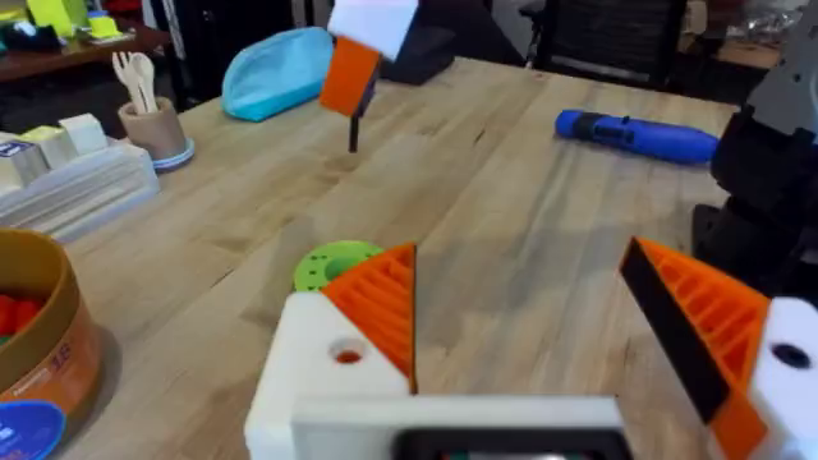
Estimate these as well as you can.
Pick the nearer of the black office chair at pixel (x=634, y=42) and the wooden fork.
the wooden fork
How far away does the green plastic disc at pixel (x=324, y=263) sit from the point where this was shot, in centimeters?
~40.6 centimeters
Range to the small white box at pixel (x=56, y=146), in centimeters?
~45.5 centimeters
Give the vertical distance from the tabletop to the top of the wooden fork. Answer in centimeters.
~11.5 centimeters
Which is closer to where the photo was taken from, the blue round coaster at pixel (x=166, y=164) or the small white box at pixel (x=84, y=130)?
the small white box
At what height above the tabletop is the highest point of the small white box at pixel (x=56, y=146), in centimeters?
~8.2 centimeters
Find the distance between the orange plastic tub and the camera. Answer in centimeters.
~25.8 centimeters
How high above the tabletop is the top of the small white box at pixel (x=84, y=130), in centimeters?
~8.2 centimeters
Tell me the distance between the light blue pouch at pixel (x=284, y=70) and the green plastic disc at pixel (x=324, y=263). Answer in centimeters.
~41.9 centimeters
